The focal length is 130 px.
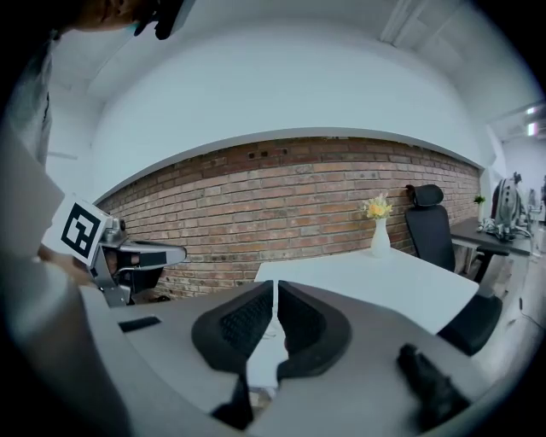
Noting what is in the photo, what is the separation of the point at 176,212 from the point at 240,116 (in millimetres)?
725

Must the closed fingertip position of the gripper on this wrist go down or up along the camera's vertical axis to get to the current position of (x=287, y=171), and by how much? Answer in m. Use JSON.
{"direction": "up", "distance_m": 0.318}

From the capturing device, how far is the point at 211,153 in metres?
0.716

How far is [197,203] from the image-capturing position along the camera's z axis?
746mm

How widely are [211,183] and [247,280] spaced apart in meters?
0.647

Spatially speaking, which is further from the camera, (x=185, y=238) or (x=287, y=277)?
(x=185, y=238)

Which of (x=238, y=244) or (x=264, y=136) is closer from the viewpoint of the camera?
(x=264, y=136)

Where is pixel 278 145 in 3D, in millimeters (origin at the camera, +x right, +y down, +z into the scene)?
(22, -421, 689)

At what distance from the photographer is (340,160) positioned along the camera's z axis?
672mm

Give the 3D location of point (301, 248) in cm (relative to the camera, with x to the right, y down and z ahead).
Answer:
(15.4, 17.5, 72.3)

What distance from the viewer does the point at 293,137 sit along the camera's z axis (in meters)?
0.679

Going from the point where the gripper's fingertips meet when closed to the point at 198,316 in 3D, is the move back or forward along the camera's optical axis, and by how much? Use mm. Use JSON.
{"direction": "back", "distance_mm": 56}

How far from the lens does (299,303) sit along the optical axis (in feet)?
0.249

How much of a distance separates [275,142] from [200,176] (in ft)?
1.666

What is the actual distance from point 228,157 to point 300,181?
455 mm

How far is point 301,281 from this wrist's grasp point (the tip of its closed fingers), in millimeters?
464

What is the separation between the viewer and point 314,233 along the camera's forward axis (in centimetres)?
71.2

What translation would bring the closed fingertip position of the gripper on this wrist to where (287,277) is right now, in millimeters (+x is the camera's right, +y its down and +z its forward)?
(66, 212, 437)

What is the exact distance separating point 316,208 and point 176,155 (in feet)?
2.857

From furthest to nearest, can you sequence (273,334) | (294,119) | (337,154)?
(337,154)
(294,119)
(273,334)

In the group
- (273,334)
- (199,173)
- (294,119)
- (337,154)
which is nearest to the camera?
(273,334)

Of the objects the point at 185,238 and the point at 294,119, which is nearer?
the point at 294,119

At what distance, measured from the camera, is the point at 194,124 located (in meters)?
0.572

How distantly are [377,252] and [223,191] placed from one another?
0.915 m

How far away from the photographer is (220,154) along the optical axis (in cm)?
71.4

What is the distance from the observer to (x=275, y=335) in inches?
9.85

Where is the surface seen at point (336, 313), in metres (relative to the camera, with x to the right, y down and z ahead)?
(0.033, 0.051, 0.056)
